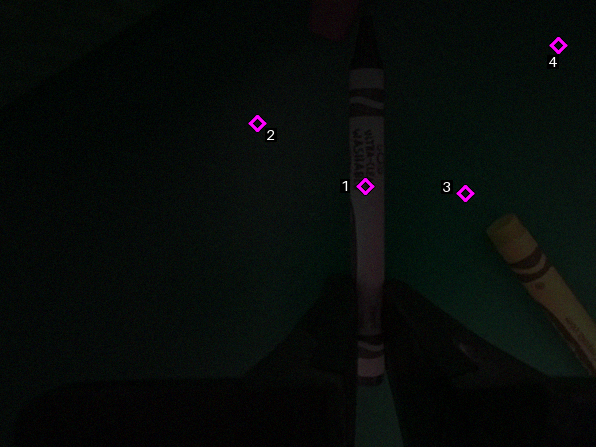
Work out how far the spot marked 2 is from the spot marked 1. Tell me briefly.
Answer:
They're about 2.9 cm apart.
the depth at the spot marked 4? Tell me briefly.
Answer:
It's roughly 8.5 cm from the lens.
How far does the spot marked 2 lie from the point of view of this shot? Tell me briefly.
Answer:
Maybe 9.4 cm.
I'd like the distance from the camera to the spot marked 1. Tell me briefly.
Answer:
Around 9.1 cm.
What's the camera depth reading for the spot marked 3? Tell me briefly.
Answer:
9.2 cm.
